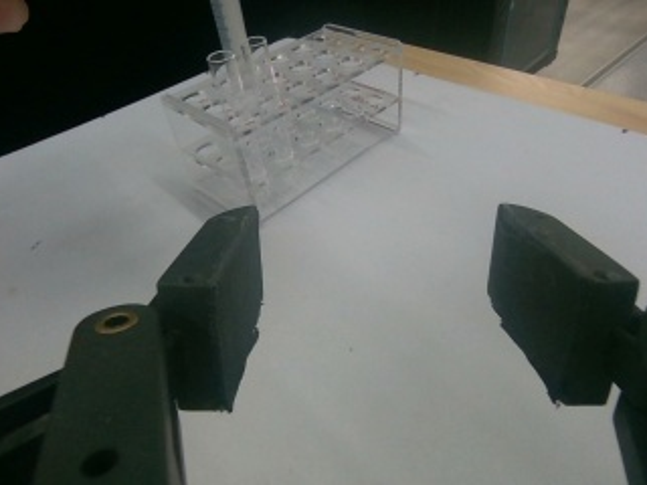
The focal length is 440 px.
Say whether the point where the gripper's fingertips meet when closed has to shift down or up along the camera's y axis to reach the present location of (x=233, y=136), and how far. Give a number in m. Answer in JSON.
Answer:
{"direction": "up", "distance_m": 0.066}

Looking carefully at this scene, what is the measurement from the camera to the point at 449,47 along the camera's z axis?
135.9 cm

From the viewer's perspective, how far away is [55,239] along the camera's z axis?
1.016 feet

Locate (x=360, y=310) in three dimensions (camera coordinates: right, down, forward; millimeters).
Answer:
(20, 36, 236)

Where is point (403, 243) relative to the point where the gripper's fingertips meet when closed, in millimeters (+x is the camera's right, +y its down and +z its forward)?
(35, -6, 158)

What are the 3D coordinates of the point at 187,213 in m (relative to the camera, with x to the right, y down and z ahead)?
(-0.096, -0.021, 0.315)

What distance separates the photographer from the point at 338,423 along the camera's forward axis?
194mm

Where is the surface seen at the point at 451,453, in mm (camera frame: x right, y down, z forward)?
(53, 87, 178)

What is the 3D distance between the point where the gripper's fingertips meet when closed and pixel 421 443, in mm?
109

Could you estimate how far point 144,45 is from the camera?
25.92 inches

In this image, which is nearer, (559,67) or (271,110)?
(271,110)

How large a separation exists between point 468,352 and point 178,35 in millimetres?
688

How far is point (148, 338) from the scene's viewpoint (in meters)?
0.068

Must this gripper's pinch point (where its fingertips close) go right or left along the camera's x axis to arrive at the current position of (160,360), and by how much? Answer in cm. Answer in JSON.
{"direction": "left", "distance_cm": 3.7}

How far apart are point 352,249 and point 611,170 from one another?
0.632ft

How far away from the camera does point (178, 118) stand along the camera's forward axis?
29.7 cm

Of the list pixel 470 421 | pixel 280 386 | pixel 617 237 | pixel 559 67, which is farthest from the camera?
pixel 559 67

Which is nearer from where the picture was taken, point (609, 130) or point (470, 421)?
point (470, 421)

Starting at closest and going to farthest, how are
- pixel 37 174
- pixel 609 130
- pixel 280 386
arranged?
pixel 280 386
pixel 609 130
pixel 37 174

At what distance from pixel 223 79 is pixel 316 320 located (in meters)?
0.144

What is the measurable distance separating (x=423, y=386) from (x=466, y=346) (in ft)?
0.102

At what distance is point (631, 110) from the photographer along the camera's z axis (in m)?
0.387

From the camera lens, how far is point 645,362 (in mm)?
65

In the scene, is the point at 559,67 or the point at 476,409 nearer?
the point at 476,409

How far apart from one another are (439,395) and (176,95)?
239 millimetres

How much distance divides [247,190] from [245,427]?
13.8cm

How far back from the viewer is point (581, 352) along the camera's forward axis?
0.244ft
